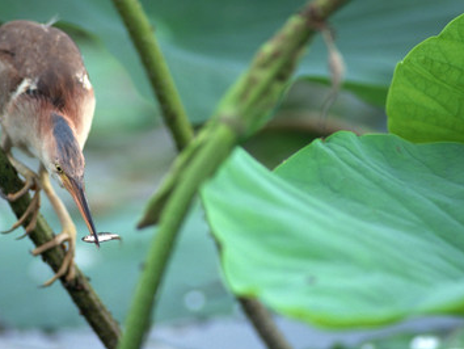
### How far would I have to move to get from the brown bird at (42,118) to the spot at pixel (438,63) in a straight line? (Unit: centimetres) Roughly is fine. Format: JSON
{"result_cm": 26}

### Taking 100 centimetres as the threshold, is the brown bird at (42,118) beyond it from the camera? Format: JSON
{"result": false}

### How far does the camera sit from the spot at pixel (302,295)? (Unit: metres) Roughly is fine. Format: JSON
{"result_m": 0.49}

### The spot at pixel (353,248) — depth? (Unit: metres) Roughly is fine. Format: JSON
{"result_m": 0.53}

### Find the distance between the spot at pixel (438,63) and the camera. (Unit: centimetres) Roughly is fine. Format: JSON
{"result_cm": 65}

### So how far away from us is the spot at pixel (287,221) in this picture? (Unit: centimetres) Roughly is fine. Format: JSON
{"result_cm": 53}

